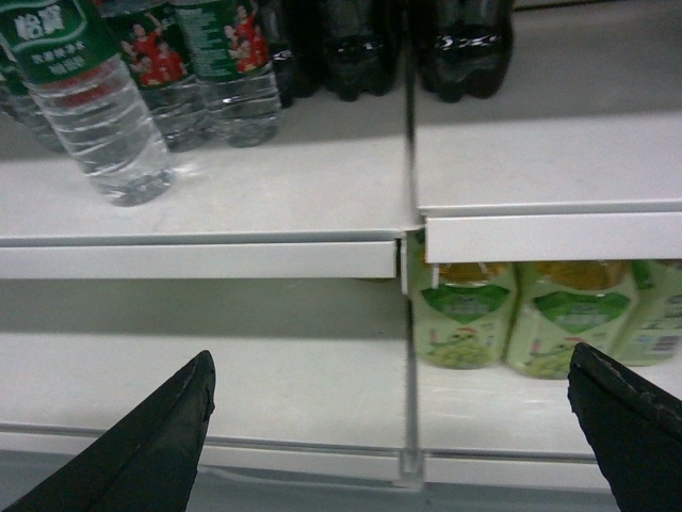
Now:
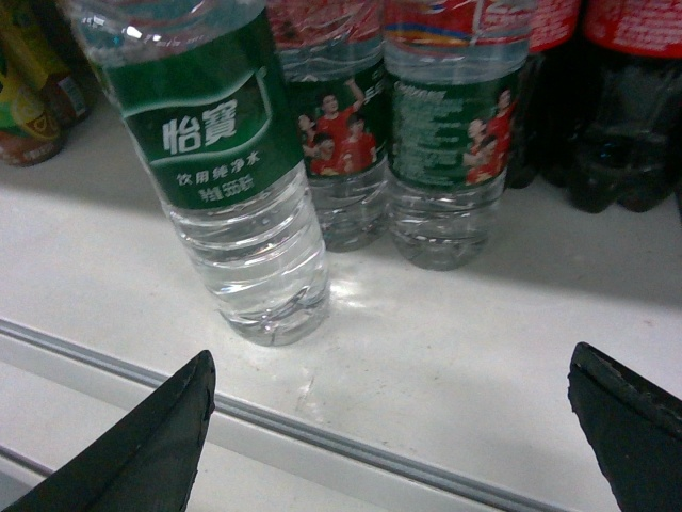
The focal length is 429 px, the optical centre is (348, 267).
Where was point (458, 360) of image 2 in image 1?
[259, 185]
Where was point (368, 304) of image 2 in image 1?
[201, 172]
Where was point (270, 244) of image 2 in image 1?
[106, 111]
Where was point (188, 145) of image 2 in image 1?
[34, 33]
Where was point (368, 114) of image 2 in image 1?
[169, 38]
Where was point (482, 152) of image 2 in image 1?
[240, 48]
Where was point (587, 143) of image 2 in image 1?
[330, 51]
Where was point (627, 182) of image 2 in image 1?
[361, 73]
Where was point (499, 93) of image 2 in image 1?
[236, 7]
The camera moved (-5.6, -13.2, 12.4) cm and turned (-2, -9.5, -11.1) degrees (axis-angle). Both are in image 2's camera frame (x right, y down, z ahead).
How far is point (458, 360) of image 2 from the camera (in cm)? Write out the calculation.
Match in image 1: (259, 185)
Lens distortion: small
Without the rotation = (259, 185) rotated by (2, 9.5, 11.1) degrees = (349, 162)
Shift in y = 162 - 360 = -198 px
Pixels from centre = 162 - 267 = -105 px
Depth = (focal length × move down - pixels from centre × move ahead) / shift = (429 × (-13.2) - (-105) × 12.4) / (-198) = (-5662.8 - (-1302)) / (-198) = -4360.8 / (-198) = 22.0 cm
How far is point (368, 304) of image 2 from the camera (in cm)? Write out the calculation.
Match in image 1: (201, 172)
Lens distortion: small
Without the rotation = (201, 172) rotated by (2, 9.5, 11.1) degrees = (297, 141)
Shift in y = 141 - 304 = -163 px
Pixels from centre = 141 - 267 = -126 px
Depth = (focal length × move down - pixels from centre × move ahead) / shift = (429 × (-13.2) - (-126) × 12.4) / (-163) = (-5662.8 - (-1562.4)) / (-163) = -4100.4 / (-163) = 25.2 cm
